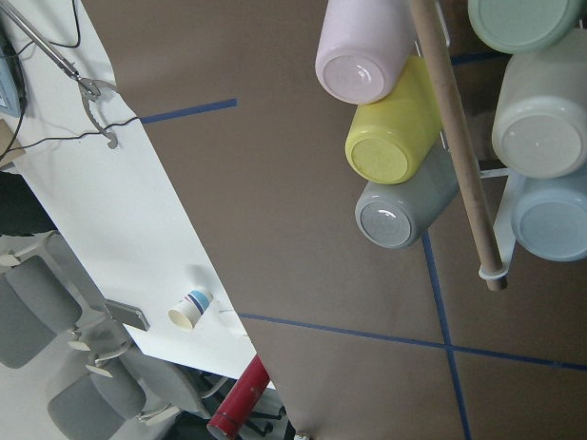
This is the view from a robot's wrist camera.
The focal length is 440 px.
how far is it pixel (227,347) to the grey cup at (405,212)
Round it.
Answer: A string stretched from pixel (227,347) to the grey cup at (405,212) would measure 37 inches.
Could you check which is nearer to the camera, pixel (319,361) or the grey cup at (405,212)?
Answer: Weighing pixel (319,361) against the grey cup at (405,212) for camera distance, the nearer is the grey cup at (405,212).
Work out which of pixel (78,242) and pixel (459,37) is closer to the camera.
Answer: Of pixel (78,242) and pixel (459,37), the shallower in depth is pixel (459,37).
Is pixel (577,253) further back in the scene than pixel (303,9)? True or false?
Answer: false
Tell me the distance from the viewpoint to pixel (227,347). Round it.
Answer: In camera coordinates, pixel (227,347) has a depth of 47 inches.
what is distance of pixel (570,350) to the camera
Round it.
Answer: The estimated depth of pixel (570,350) from the camera is 21 inches.
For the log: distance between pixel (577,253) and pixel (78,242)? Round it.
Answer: The real-world distance between pixel (577,253) and pixel (78,242) is approximately 49 inches.
